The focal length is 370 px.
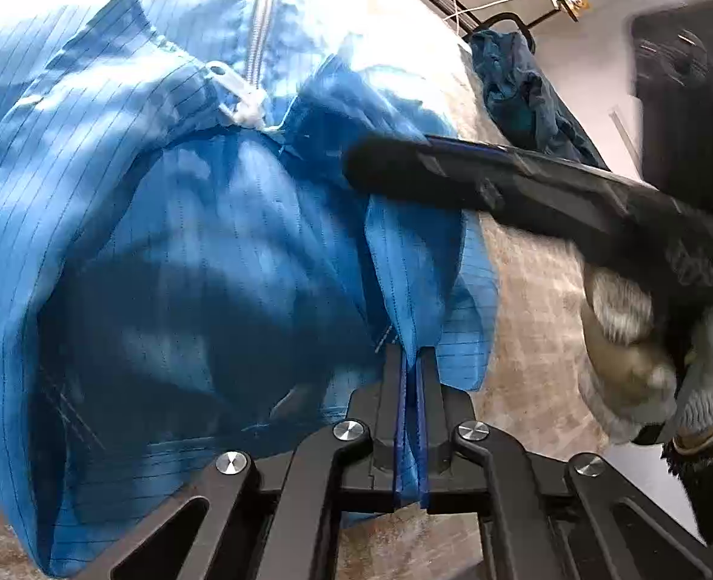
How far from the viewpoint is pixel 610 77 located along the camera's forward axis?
1.042 metres

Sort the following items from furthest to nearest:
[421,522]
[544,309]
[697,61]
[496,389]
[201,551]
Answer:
1. [544,309]
2. [496,389]
3. [421,522]
4. [697,61]
5. [201,551]

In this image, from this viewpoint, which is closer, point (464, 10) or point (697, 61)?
point (697, 61)

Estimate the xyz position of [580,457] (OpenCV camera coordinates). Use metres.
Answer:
(0.045, 0.036, 0.063)

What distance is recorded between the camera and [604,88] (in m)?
1.068

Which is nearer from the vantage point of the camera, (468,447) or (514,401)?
(468,447)

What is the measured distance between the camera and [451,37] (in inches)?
18.68

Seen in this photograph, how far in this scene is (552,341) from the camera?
1.166 ft

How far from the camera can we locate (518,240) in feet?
1.227

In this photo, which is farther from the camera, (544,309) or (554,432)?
(544,309)

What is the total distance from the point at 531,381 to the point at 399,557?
0.676ft

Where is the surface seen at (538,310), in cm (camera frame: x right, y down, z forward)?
(18.5, 2.3, 35.3)

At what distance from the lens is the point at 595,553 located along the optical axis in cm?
4.1

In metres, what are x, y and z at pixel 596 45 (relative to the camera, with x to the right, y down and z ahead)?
(0.987, -1.036, 1.094)

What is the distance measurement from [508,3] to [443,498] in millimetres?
1749

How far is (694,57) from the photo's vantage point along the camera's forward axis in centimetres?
6.8

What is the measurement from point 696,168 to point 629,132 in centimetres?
134.0

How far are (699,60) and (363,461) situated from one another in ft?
0.520

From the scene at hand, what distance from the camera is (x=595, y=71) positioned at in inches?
43.38

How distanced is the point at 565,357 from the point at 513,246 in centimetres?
14.5

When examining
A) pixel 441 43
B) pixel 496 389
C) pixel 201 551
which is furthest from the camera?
pixel 441 43

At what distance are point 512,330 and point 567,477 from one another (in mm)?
263

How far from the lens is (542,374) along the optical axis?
0.321 m
